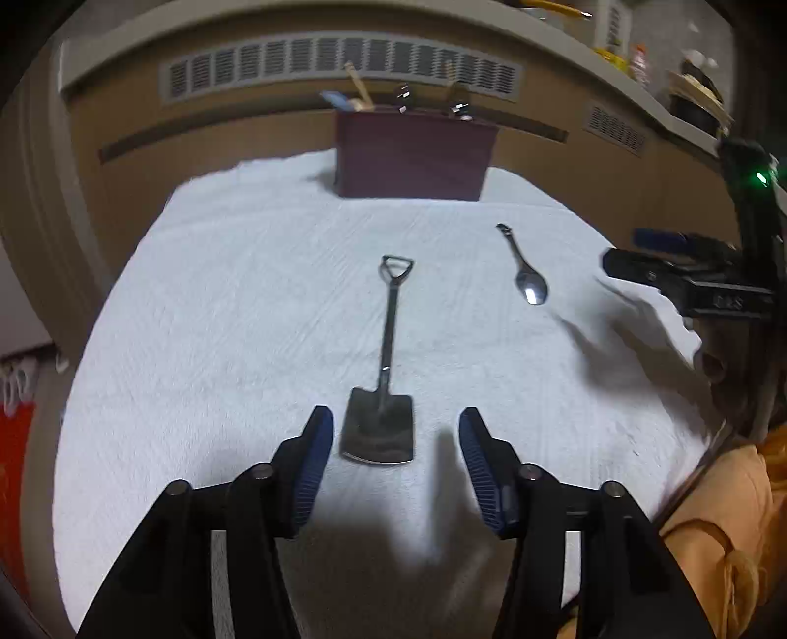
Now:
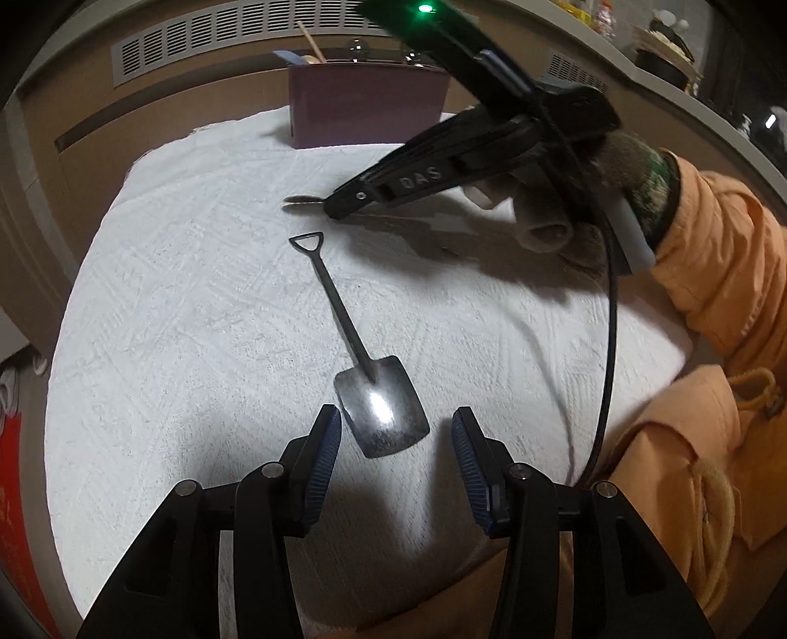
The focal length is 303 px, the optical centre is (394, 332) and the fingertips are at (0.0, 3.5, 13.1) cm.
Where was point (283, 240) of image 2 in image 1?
[322, 301]
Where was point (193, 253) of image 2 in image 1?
[227, 302]
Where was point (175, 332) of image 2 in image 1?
[203, 385]
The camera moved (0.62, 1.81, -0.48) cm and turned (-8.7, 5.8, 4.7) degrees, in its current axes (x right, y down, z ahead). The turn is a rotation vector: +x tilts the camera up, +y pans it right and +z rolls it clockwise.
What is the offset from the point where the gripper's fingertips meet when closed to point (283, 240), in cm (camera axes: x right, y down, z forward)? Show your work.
Same point in image 1: (322, 301)
Lens distortion: too large to triangulate
Estimated depth ≈ 18.9 cm
Right of the camera ≈ -7.6 cm
Down from the camera ≈ -6.3 cm
Offset = (right, down, depth) − fingertips = (-7.6, -6.3, 18.9) − (0.0, 3.5, 13.1) = (-7.6, -9.8, 5.8) cm
Between the fingers? no
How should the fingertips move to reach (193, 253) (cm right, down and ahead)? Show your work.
Same point in image 1: (227, 302)
Lens distortion: too large to triangulate
Estimated depth ≈ 17.3 cm
Right of the camera ≈ -14.2 cm
Down from the camera ≈ -5.6 cm
Offset = (right, down, depth) − fingertips = (-14.2, -5.6, 17.3) − (0.0, 3.5, 13.1) = (-14.2, -9.1, 4.2) cm
Between the fingers? no
